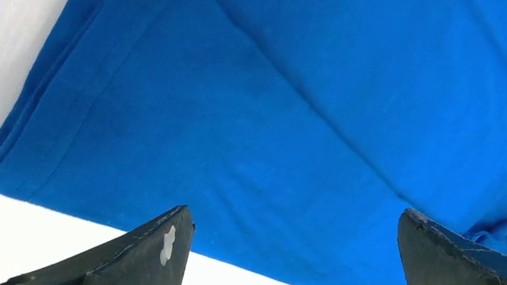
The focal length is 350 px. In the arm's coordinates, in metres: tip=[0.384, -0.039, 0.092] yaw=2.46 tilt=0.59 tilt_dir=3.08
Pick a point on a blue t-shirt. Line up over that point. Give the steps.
Blue t-shirt: pixel (304, 104)
Spot straight below the gripper: (231, 149)
Offset right in the image ~ 0.046 m
Offset up in the image ~ 0.019 m
Image right, in the arm's axes = (cos(yaw), sin(yaw)) = (cos(2.46), sin(2.46)) = (-0.777, 0.630)
Image up, in the arm's axes = (-sin(yaw), cos(yaw)) = (-0.630, -0.777)
Move = offset right * image right + offset up * image up = 0.046 * (-0.777, 0.630) + 0.019 * (-0.630, -0.777) = (-0.048, 0.014) m
Target = tip + move = (0.384, -0.039) + (-0.048, 0.014) = (0.336, -0.025) m
Length of the move = sqrt((-0.048)**2 + 0.014**2) = 0.050 m
Lined up before moving (within 0.02 m)? 0.050 >= 0.02, so no
